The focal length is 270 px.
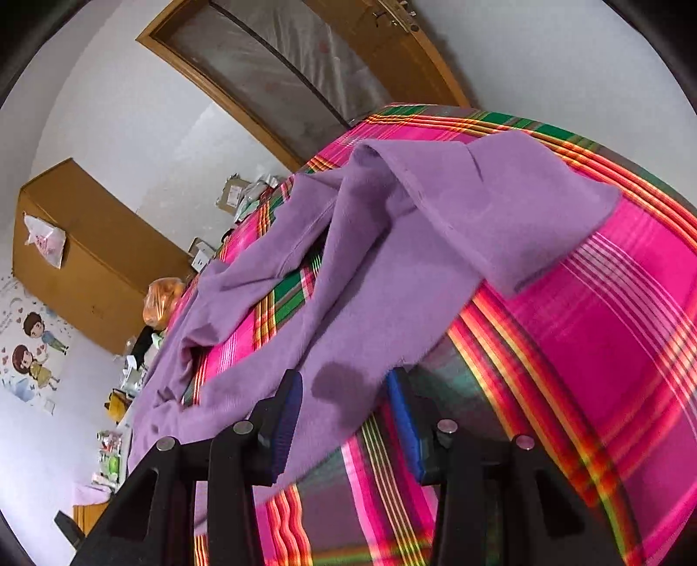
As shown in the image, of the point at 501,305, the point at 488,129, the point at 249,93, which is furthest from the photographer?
the point at 249,93

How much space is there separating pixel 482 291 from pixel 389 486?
0.318 feet

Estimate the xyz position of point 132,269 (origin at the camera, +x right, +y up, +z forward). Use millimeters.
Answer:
(-1238, 210, 1182)

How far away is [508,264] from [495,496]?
0.09 metres

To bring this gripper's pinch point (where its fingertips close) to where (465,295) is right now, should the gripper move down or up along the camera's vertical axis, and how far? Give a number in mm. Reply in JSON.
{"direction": "up", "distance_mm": 41}

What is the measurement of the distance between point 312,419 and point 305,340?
0.05 m

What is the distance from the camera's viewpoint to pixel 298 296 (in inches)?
8.59

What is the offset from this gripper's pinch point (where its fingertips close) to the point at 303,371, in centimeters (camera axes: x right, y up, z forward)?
(-2.6, -0.2, 2.3)

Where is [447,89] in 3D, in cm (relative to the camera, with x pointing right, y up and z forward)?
(34.5, 73.6, 63.7)

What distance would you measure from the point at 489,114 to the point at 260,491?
36.9 centimetres

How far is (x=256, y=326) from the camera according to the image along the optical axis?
239mm

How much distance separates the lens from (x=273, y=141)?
130.5 centimetres

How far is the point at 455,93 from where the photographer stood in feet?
2.05

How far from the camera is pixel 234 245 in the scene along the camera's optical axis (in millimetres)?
476

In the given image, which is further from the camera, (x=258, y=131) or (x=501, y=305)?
(x=258, y=131)

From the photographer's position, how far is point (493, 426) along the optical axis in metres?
0.08

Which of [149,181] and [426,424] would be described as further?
[149,181]

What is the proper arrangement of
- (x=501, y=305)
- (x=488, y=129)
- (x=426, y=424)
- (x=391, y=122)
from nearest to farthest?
(x=426, y=424) < (x=501, y=305) < (x=488, y=129) < (x=391, y=122)

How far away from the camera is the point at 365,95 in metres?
1.39

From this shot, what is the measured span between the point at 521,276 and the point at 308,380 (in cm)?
12.2

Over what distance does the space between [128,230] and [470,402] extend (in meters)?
1.93

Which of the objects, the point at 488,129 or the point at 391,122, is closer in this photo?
the point at 488,129

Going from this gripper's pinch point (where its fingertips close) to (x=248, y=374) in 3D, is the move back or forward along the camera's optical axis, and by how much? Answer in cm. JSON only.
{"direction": "forward", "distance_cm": 4.9}

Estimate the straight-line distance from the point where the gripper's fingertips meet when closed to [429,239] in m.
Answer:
0.09

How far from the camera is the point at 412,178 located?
0.13m

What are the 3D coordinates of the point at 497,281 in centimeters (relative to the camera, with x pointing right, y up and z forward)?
(6.7, 1.1, 10.4)

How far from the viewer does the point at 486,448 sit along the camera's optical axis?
6.4 cm
